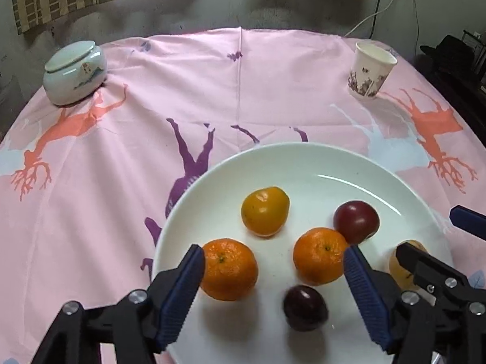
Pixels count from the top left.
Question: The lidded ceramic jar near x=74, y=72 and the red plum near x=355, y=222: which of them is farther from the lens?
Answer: the lidded ceramic jar

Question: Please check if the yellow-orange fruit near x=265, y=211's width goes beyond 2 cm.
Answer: yes

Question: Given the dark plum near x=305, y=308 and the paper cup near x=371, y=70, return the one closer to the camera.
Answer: the dark plum

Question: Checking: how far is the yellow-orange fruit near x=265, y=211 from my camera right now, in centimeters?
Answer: 19.5 cm

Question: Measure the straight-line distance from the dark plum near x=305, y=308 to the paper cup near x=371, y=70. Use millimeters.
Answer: 342 mm

